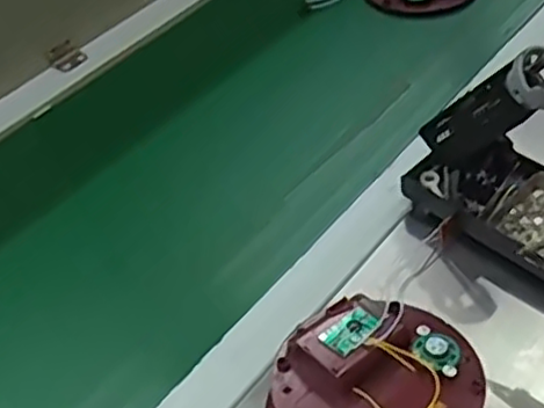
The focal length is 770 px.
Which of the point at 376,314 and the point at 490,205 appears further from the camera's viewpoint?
the point at 490,205

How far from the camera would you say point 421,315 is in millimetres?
470

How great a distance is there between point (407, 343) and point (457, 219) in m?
0.113

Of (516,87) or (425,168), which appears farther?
(425,168)

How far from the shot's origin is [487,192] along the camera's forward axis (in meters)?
0.533

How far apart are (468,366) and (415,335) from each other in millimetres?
36

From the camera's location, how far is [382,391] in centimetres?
42.9

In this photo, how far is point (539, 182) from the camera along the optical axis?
540mm

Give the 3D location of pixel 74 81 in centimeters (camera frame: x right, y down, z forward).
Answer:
(-18.1, -11.4, 73.7)

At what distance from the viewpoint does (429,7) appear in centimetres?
74.1

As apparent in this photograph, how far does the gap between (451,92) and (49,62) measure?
0.376 m

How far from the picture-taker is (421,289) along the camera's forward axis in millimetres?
650

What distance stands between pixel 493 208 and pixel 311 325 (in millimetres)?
169

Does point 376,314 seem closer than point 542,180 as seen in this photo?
Yes

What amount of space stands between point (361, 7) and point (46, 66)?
0.307 metres

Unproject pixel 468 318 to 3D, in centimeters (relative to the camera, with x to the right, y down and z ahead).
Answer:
(16.7, 9.8, 63.9)

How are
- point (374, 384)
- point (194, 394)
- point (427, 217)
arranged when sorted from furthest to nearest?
point (427, 217) > point (194, 394) > point (374, 384)

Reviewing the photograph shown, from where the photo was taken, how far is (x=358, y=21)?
76.6 cm

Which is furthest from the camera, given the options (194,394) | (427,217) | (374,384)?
(427,217)

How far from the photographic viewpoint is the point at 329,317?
46.2 centimetres

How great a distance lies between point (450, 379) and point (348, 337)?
6.4 cm

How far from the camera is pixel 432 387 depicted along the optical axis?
1.371ft

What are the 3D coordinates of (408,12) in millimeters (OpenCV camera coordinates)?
(135, -190, 746)
